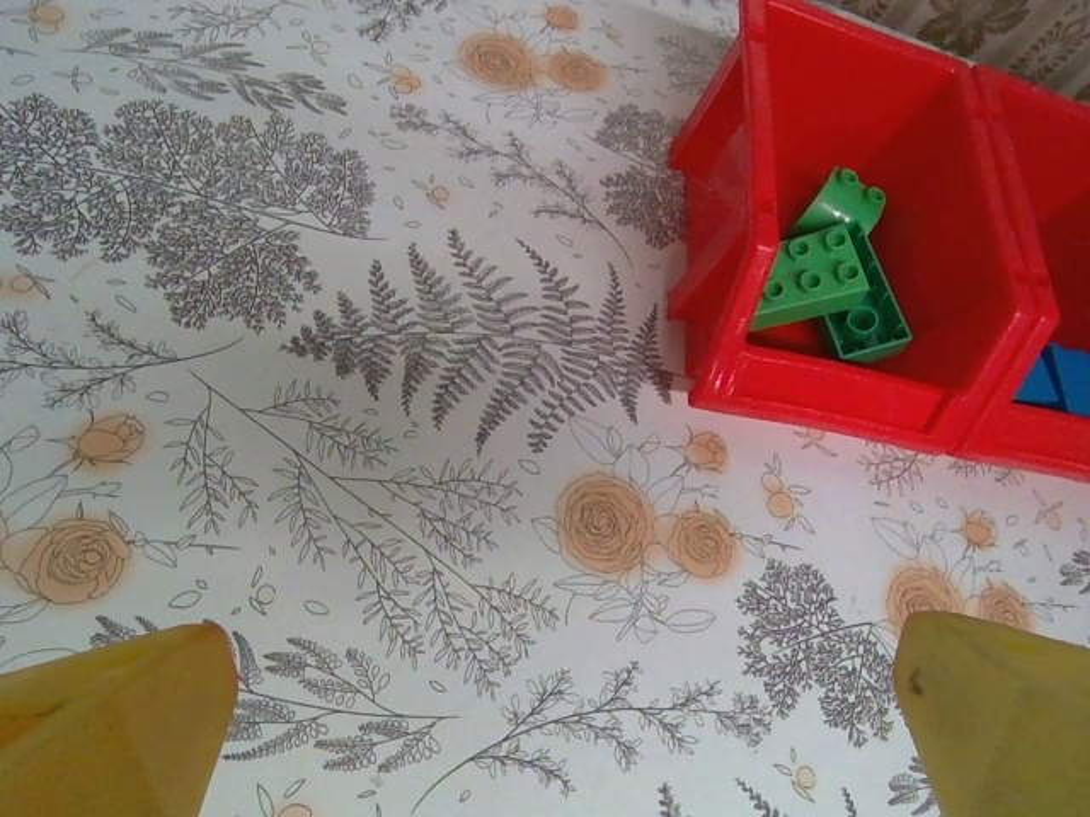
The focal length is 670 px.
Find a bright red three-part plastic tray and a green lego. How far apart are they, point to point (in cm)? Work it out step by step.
Bright red three-part plastic tray: pixel (978, 157), depth ~ 28.2 cm
Green lego: pixel (814, 279), depth ~ 28.3 cm
Difference in the image plane ~ 8.9 cm
Depth difference = 28.3 - 28.2 = 0.1 cm
Total distance = sqrt(difference in the image plane**2 + depth difference**2) = sqrt(8.9**2 + 0.1**2) = 8.9 cm
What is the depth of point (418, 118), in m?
0.31
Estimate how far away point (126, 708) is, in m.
0.07
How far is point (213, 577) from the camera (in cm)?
21.3
